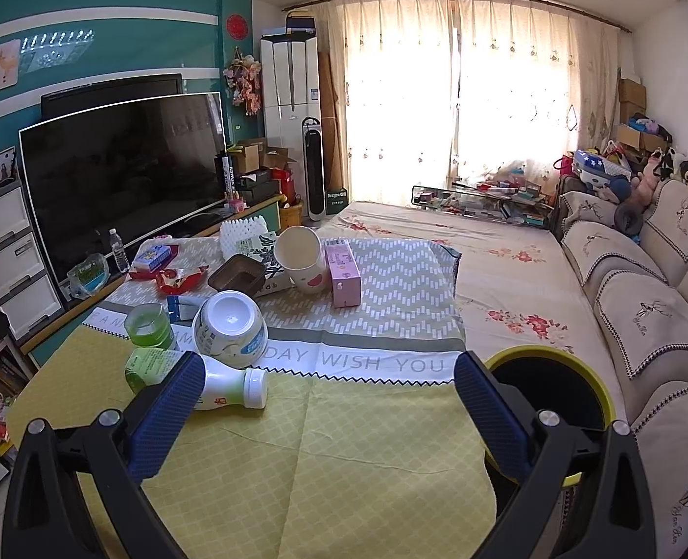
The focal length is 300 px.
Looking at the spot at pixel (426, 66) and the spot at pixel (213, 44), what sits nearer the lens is the spot at pixel (213, 44).
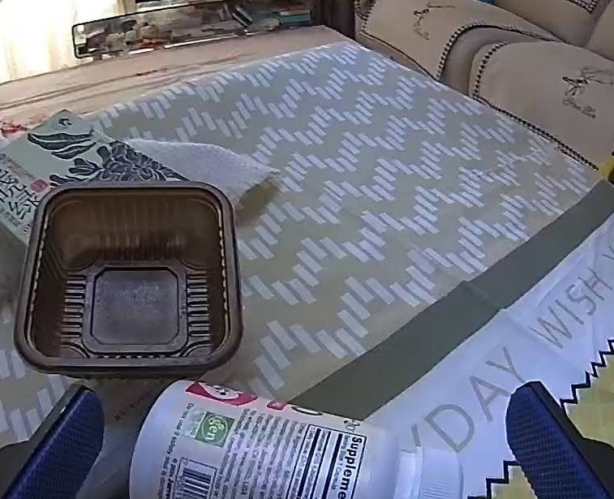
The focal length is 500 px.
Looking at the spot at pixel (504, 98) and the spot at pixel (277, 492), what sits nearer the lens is the spot at pixel (277, 492).
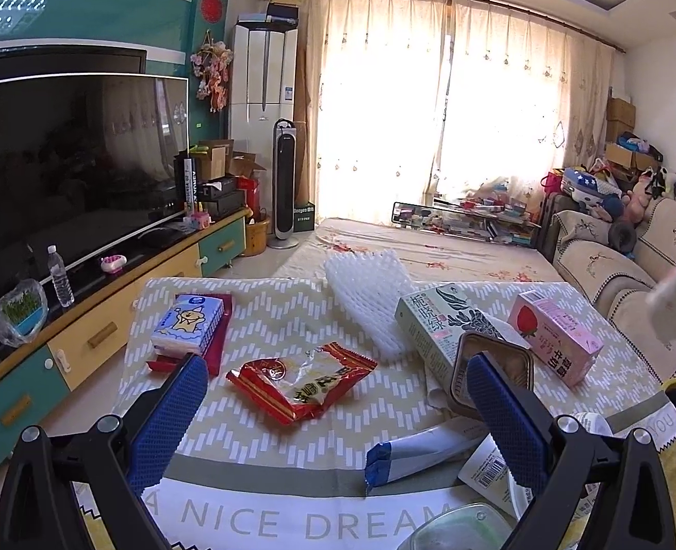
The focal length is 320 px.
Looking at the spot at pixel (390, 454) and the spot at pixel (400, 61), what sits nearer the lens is the spot at pixel (390, 454).
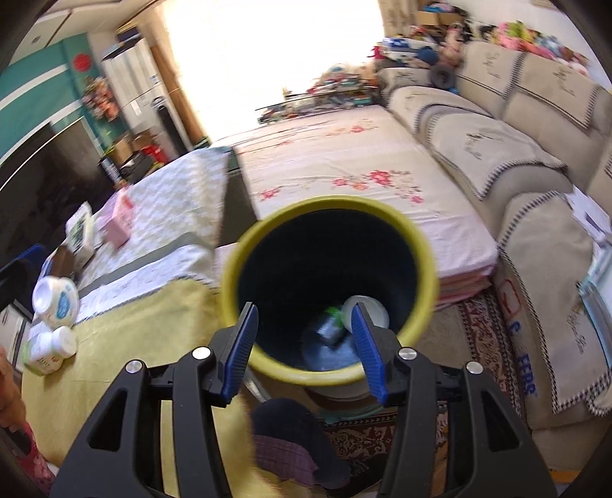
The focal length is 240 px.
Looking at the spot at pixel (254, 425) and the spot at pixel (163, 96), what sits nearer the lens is the spot at pixel (254, 425).
